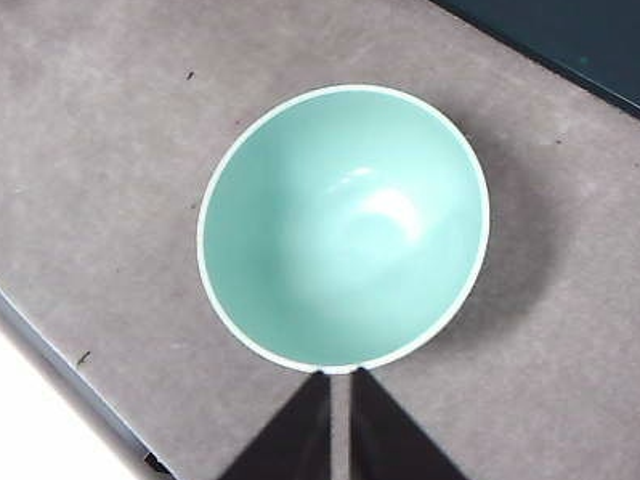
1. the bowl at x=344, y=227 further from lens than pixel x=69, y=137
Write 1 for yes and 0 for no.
0
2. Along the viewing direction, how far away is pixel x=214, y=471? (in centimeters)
About 32.7 cm
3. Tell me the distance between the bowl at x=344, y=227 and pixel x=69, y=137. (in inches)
About 6.8 in
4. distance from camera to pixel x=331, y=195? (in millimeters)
About 343 mm
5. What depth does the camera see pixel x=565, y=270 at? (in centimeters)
About 30.8 cm
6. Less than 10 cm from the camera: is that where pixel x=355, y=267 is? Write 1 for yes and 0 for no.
0
